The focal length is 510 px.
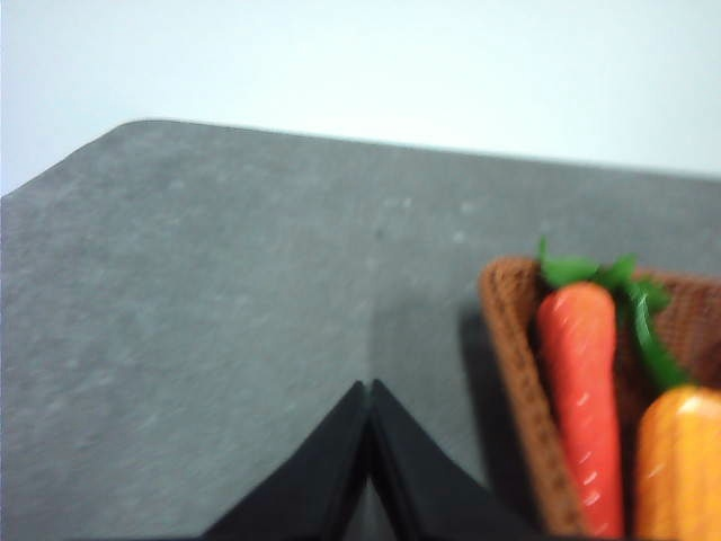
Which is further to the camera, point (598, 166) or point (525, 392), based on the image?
point (598, 166)

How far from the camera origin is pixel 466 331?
37.1 centimetres

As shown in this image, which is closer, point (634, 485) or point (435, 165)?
point (634, 485)

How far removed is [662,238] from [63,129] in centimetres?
78.2

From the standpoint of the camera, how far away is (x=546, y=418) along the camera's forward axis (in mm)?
213

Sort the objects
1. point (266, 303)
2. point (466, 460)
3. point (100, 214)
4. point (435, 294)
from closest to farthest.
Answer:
point (466, 460), point (266, 303), point (435, 294), point (100, 214)

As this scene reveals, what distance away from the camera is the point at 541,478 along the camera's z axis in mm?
191

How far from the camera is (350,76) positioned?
2.259 feet

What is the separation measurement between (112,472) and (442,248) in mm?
323

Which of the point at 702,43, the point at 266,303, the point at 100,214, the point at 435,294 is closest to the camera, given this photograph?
the point at 266,303

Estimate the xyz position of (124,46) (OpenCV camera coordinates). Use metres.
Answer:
(-0.327, -0.291, 0.672)

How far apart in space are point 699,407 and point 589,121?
571 mm

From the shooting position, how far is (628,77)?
2.258 feet

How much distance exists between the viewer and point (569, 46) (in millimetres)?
669

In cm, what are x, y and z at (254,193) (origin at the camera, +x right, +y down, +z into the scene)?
(-12.8, -8.1, 54.4)

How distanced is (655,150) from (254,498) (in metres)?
0.81

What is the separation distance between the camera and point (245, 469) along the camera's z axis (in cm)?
25.5

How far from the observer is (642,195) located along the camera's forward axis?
25.94 inches

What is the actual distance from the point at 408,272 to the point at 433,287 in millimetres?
29

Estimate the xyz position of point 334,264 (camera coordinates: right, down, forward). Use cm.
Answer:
(-3.5, -0.5, 43.5)

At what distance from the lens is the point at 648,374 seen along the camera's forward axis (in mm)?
299

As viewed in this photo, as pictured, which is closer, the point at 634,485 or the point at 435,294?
the point at 634,485

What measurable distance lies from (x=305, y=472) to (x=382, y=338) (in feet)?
0.89
